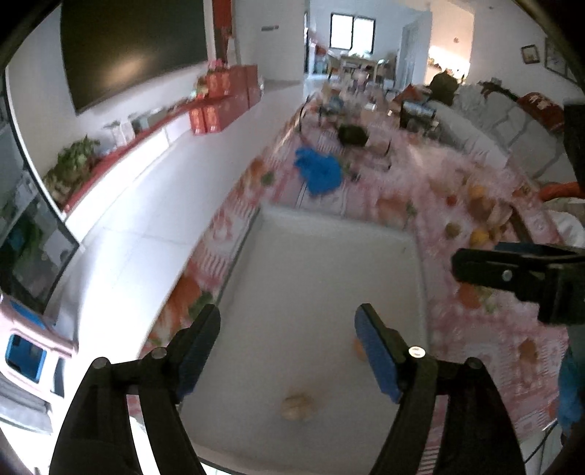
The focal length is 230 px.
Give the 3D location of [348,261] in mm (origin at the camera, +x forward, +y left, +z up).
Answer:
(266, -74, -14)

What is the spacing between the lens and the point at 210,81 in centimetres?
174.1

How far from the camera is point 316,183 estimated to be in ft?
1.16

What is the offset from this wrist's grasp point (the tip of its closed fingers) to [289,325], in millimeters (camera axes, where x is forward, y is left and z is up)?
(85, -2, -41)

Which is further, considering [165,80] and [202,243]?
[165,80]

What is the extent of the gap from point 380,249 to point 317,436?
0.23 meters

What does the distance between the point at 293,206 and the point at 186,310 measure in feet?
0.69

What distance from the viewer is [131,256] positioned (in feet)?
3.08

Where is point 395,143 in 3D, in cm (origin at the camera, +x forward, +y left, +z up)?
(50.7, -29.1, 28.5)

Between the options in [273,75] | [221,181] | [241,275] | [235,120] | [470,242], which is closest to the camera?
[241,275]

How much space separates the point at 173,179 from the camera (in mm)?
1331

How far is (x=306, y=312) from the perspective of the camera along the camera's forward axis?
0.737 feet

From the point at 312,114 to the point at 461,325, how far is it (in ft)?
2.17

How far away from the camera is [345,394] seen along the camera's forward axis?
17.0cm

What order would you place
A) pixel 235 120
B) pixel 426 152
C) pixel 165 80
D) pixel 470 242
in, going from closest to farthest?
1. pixel 470 242
2. pixel 426 152
3. pixel 165 80
4. pixel 235 120

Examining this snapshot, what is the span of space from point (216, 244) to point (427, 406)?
260 millimetres

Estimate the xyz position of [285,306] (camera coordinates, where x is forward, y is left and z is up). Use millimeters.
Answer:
(229, 1, -59)

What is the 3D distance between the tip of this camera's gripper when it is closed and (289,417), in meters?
0.10

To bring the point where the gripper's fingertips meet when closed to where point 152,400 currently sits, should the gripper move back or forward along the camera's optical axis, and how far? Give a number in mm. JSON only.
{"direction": "back", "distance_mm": 84}

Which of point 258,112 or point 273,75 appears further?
point 273,75

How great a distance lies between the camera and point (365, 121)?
787mm

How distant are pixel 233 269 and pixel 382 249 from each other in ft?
0.62

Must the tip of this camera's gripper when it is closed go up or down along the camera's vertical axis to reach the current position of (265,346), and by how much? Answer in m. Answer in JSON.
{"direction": "down", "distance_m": 0.059}

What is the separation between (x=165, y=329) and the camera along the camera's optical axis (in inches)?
7.46

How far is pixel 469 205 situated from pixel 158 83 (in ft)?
7.76

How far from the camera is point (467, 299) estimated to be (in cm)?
22.7

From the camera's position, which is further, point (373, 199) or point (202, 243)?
point (373, 199)
